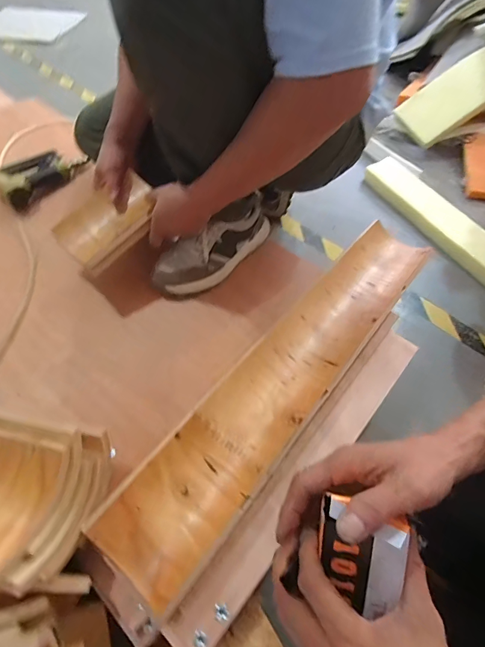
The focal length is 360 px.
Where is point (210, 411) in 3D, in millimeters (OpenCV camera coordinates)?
(-49, 133, 552)

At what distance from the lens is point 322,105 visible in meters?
0.43

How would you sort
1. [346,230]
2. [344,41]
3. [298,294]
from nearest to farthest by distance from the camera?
[344,41] < [298,294] < [346,230]

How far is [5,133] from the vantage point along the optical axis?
0.96 meters

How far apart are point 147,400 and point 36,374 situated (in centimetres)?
19.0

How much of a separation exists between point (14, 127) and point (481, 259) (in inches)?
50.91

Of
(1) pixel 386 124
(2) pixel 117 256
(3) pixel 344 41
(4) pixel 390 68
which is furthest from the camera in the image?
(4) pixel 390 68

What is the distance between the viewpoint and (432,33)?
4.565ft

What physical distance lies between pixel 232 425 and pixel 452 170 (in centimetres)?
118.9

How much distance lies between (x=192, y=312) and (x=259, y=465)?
0.30m

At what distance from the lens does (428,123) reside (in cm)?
129.3

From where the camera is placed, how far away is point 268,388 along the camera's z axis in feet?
1.93

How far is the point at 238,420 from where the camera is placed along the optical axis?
21.83 inches

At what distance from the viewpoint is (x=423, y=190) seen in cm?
108.6

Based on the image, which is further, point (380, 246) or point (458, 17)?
point (458, 17)

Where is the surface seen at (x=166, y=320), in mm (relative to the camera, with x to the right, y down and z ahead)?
(-137, -5, 660)

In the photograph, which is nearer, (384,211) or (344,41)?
(344,41)

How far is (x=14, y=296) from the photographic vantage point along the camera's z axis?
687 millimetres

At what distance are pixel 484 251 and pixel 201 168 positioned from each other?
81.3 centimetres

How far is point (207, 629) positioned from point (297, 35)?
685 millimetres

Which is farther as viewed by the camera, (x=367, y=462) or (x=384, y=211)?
(x=384, y=211)

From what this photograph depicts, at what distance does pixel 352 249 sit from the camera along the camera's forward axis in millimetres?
751

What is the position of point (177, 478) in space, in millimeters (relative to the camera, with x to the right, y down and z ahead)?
(-90, 213, 501)
